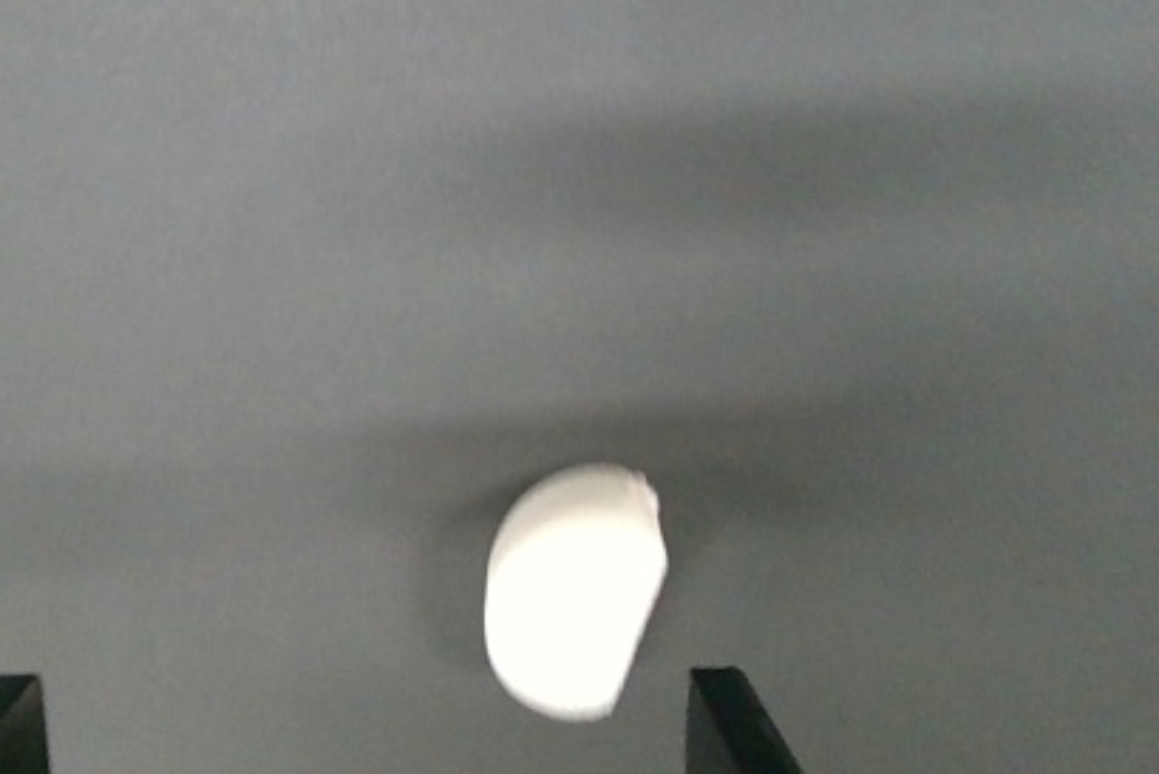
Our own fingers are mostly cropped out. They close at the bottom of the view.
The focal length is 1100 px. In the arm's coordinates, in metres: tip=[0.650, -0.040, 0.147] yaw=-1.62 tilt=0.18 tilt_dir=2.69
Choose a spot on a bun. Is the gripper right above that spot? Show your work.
Bun: at (573, 591)
Where the gripper would land: (441, 409)
Gap right in the image ~ 0.037 m
Gap up in the image ~ -0.039 m
Image right, in the arm's axes = (cos(yaw), sin(yaw)) = (cos(-1.62), sin(-1.62)) = (-0.049, -0.999)
Image up, in the arm's axes = (-sin(yaw), cos(yaw)) = (0.999, -0.049)
Move = gap right * image right + gap up * image up = 0.037 * (-0.049, -0.999) + (-0.039) * (0.999, -0.049) = (-0.041, -0.035) m
Target = tip + move = (0.650, -0.040) + (-0.041, -0.035) = (0.609, -0.075) m
Length of the move = sqrt((-0.041)**2 + (-0.035)**2) = 0.054 m
Lined up (within 0.02 m)? 0.054 >= 0.02, so no
